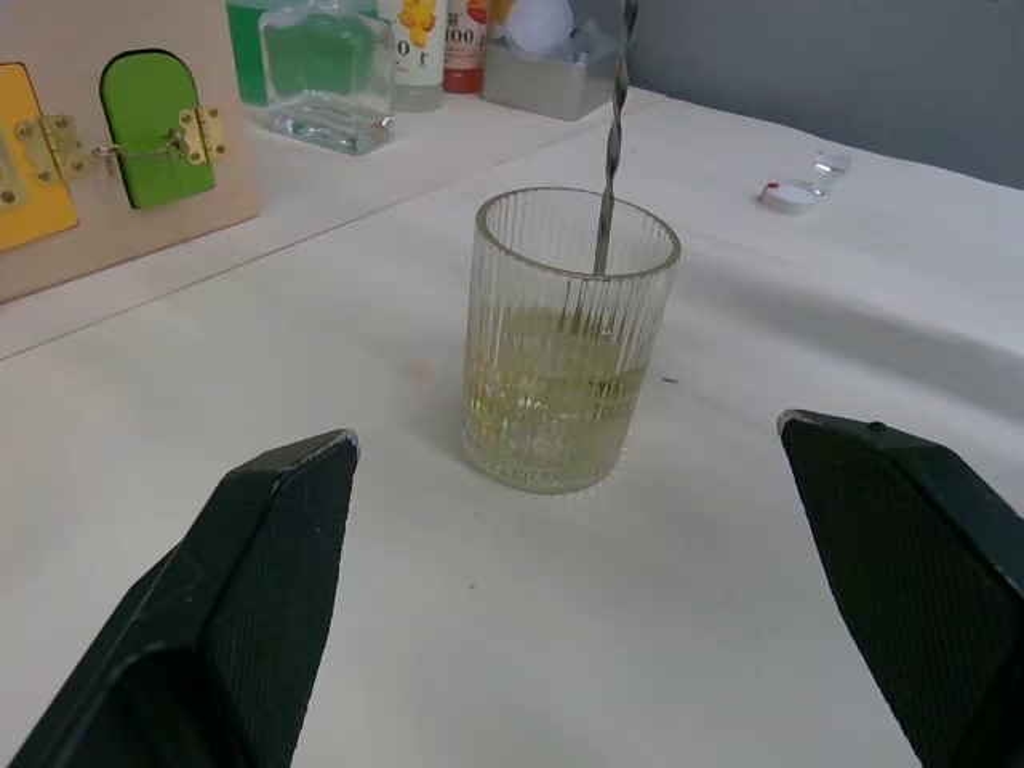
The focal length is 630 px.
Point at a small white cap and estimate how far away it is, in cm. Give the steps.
Pixel: (788, 199)
Edge pixels: (765, 189), (809, 207)
Apparent size = sqrt((809 - 765)**2 + (207 - 189)**2) = 48 px
Physical size ~ 3.6 cm
Depth = focal length * physical size / apparent size = 630 * 3.6 / 48 = 47.2 cm
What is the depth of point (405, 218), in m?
0.415
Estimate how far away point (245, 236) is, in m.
0.374
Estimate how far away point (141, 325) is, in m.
0.302
